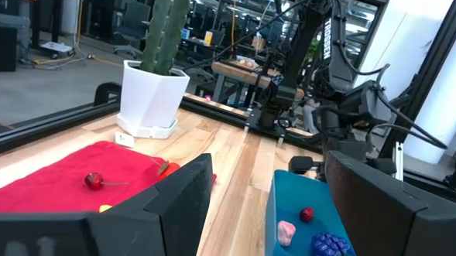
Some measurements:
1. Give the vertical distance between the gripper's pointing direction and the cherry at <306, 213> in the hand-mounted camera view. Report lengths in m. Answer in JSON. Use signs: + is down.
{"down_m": 0.236}
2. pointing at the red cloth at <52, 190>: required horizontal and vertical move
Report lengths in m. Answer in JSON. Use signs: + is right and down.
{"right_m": -0.261, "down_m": 0.142}
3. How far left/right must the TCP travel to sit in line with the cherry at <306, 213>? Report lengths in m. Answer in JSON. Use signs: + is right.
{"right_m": 0.093}
